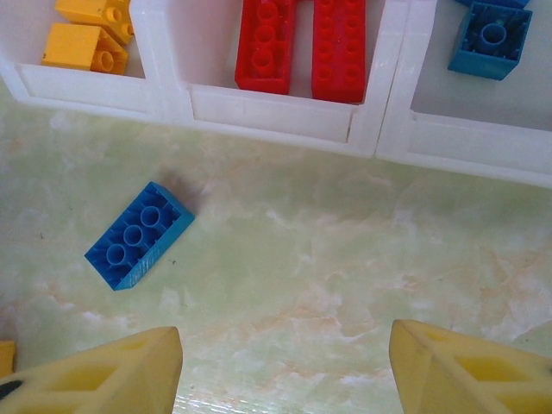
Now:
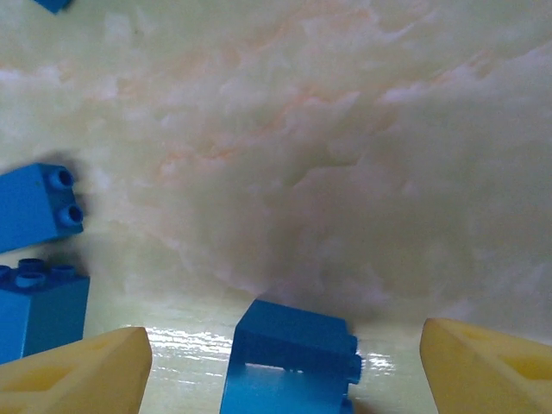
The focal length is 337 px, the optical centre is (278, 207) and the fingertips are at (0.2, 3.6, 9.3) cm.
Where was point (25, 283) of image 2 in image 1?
out of view
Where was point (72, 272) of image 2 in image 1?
out of view
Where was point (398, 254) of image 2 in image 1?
out of view
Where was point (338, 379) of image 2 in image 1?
out of view
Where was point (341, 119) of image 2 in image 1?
[312, 389]
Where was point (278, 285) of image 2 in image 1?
out of view
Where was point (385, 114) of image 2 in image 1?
[341, 392]
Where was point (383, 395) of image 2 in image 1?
out of view
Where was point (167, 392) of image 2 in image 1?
out of view
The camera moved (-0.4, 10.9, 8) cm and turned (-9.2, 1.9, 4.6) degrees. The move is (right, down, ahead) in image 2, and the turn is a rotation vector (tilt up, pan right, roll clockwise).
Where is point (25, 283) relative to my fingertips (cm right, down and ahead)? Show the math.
Match in image 1: out of view, so can't triangulate
Depth: about 12.5 cm
Right of the camera = (x - centre x) * depth / focal length = (25 - 278) * 12.5 / 337 = -9.4 cm
Down from the camera = (y - centre y) * depth / focal length = (283 - 207) * 12.5 / 337 = 2.8 cm
From the fingertips = (right, down, depth) - fingertips = (-9.4, 2.8, 12.5) - (0.2, 3.6, 9.3) = (-9.6, -0.8, 3.2) cm
Would the fingertips close on that exact spot? no
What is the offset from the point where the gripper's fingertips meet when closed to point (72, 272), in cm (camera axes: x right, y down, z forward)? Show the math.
Match in image 1: out of view, so can't triangulate
Depth: about 14.5 cm
Right of the camera: about -9.0 cm
Down from the camera: about 2.9 cm
From the fingertips = (right, down, depth) - fingertips = (-9.0, 2.9, 14.5) - (0.2, 3.6, 9.3) = (-9.2, -0.7, 5.2) cm
Would the fingertips close on that exact spot? no
